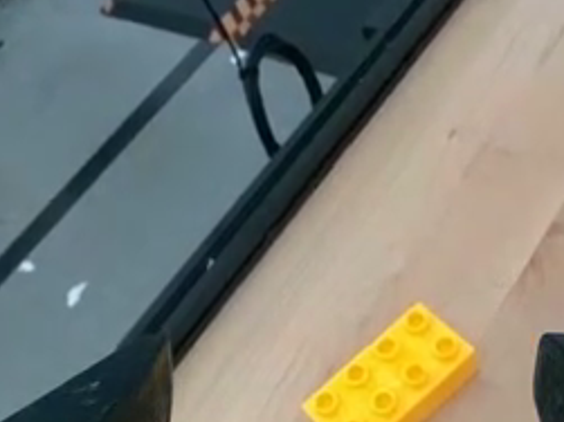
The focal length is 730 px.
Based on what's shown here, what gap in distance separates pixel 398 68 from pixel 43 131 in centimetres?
162.9

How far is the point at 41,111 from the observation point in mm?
1926

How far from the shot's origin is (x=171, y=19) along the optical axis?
79.61 inches

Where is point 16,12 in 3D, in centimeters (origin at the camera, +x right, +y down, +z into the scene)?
(-81.5, -60.9, 227.2)

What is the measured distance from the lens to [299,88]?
5.059 ft

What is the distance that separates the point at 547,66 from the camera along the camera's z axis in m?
0.374

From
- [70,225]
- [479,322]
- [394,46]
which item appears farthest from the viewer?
[70,225]

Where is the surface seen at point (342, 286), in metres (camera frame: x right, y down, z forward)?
(0.027, 0.034, 0.330)

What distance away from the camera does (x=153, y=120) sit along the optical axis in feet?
5.810

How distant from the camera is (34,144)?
1846mm

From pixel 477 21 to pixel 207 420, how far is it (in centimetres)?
26.0

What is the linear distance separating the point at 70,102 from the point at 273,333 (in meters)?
1.712

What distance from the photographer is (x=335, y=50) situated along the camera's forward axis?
169.4cm

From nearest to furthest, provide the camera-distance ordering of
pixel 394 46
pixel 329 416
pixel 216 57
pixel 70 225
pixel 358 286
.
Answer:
pixel 329 416
pixel 358 286
pixel 394 46
pixel 70 225
pixel 216 57

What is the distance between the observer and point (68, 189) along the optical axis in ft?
5.600

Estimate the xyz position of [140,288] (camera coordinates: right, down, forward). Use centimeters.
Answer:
(-28.5, 15.7, 145.9)

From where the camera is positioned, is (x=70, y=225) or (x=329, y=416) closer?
(x=329, y=416)

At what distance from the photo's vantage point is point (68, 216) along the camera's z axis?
1.653 metres

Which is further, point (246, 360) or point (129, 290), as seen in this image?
point (129, 290)

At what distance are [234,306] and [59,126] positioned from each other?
163.6cm

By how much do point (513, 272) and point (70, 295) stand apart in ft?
4.338

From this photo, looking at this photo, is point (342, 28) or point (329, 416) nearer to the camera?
point (329, 416)

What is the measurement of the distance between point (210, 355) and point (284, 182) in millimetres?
91
